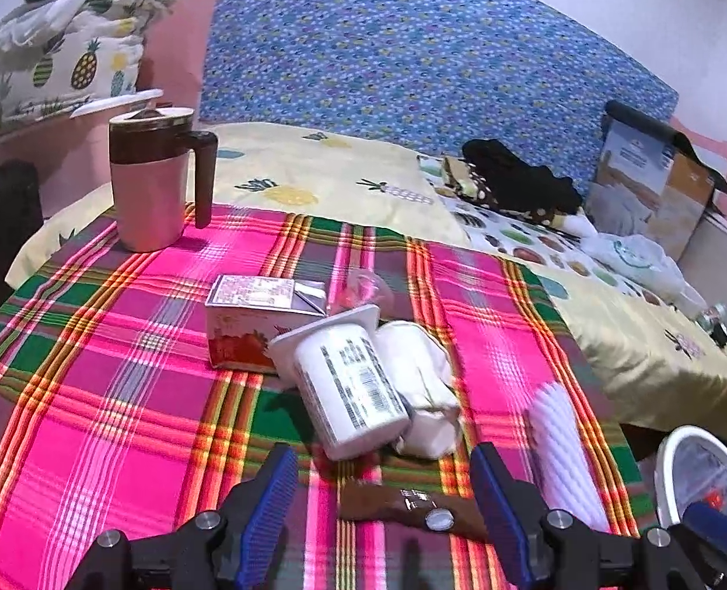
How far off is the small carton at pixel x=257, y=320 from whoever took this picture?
about 200 mm
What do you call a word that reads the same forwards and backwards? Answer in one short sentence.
It is called a palindrome.
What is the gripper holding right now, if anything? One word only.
Nothing
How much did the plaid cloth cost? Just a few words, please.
Can't tell from the photo
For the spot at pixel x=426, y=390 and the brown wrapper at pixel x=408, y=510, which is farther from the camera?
the spot at pixel x=426, y=390
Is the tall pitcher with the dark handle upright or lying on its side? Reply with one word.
Upright
